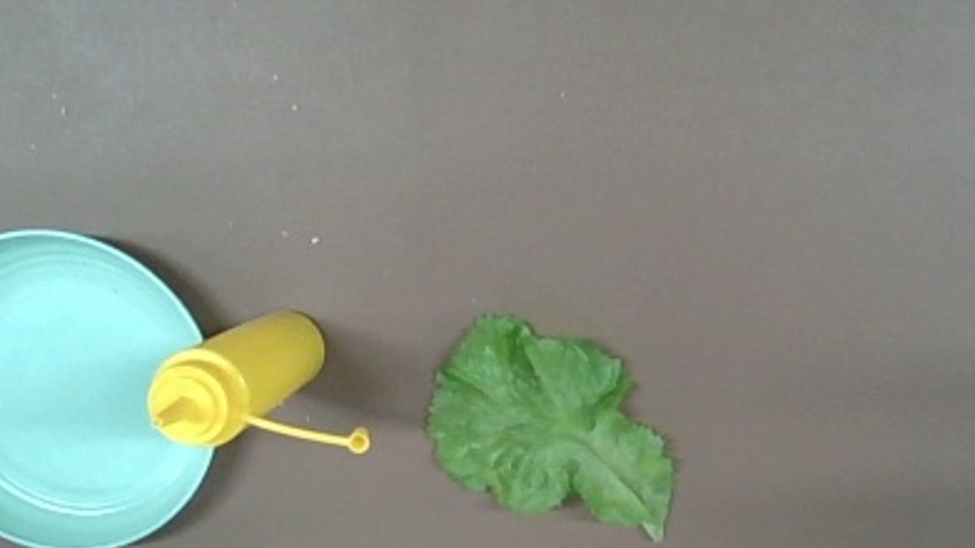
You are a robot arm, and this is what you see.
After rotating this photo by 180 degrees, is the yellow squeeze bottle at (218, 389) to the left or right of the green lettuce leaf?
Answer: Right
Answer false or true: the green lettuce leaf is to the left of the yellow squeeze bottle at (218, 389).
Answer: False
